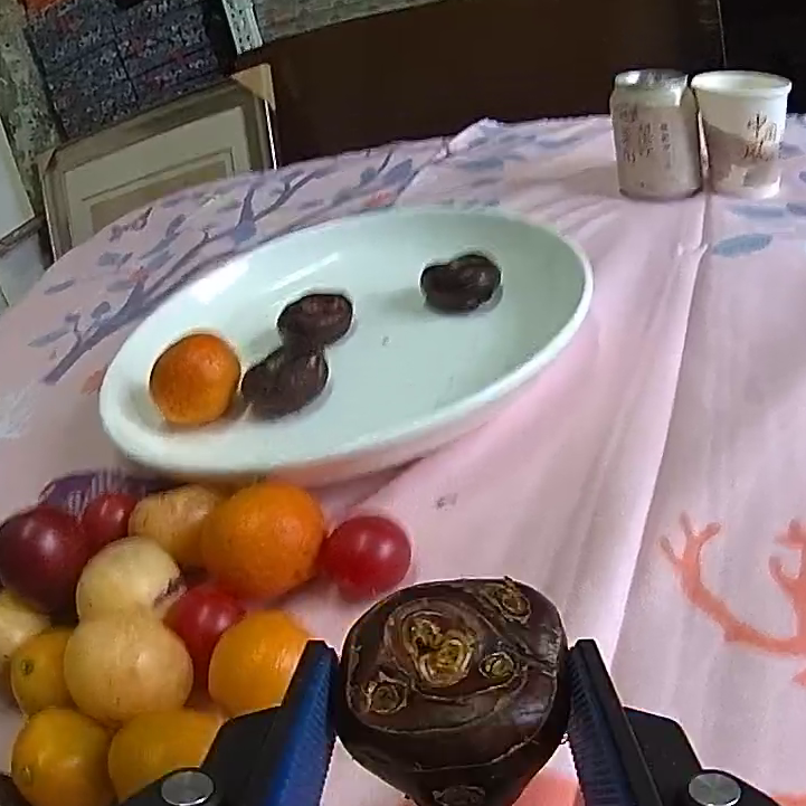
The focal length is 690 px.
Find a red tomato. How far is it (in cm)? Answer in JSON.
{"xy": [366, 553], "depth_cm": 22.6}
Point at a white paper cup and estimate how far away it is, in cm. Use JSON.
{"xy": [738, 104], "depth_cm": 38.6}
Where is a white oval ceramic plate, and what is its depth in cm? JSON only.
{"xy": [415, 377], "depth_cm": 32.5}
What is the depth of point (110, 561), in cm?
21.9
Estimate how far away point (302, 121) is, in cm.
121.6
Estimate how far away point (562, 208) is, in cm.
47.3
